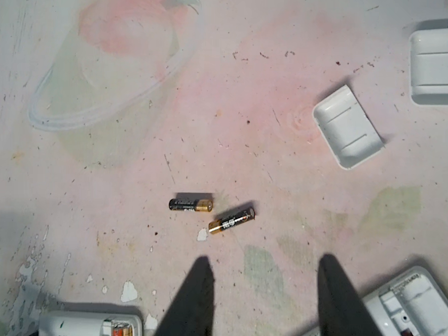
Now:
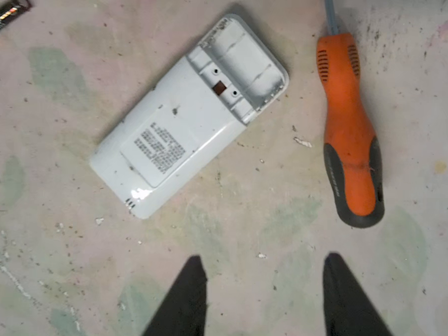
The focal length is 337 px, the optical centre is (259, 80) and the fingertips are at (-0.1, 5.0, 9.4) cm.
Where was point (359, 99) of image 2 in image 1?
out of view
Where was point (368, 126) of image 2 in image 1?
out of view
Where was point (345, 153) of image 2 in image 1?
out of view
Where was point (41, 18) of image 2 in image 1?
[260, 225]
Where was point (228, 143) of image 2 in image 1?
out of view
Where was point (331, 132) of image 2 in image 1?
out of view
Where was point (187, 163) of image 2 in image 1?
out of view
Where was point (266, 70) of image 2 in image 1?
out of view
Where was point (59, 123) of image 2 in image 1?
[255, 313]
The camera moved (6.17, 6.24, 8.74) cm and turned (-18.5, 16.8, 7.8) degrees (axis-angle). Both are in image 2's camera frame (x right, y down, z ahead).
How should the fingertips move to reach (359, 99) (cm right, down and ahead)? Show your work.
In image 1: out of view, so can't triangulate
Depth by eye ≈ 18.4 cm
Right of the camera = (x - centre x) · depth / focal length = (359 - 259) · 18.4 / 337 = 5.5 cm
Down from the camera = (y - centre y) · depth / focal length = (99 - 80) · 18.4 / 337 = 1.0 cm
From the fingertips = (right, down, depth) - fingertips = (5.5, 1.0, 18.4) - (-0.1, 5.0, 9.4) = (5.6, -4.0, 9.0) cm
Between the fingers? no
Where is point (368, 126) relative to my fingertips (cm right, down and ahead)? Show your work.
In image 1: out of view, so can't triangulate
Depth by eye ≈ 18.1 cm
Right of the camera ≈ 5.8 cm
Down from the camera ≈ 2.3 cm
From the fingertips = (right, down, depth) - fingertips = (5.8, 2.3, 18.1) - (-0.1, 5.0, 9.4) = (5.9, -2.7, 8.7) cm
Between the fingers? no
